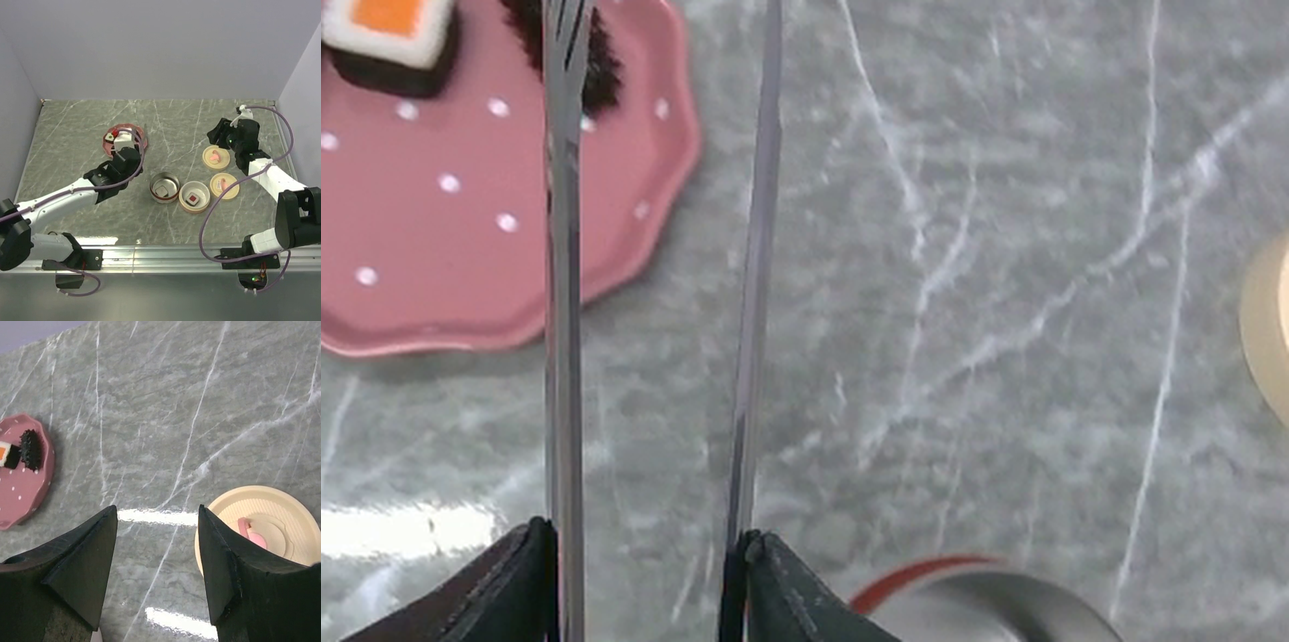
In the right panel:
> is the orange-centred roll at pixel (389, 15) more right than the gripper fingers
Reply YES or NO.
NO.
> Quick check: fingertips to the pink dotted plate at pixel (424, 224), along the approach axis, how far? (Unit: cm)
16.7 cm.
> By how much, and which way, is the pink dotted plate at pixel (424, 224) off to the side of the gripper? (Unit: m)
Left by 0.086 m.
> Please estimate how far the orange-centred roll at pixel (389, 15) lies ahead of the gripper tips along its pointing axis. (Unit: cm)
21.3 cm.
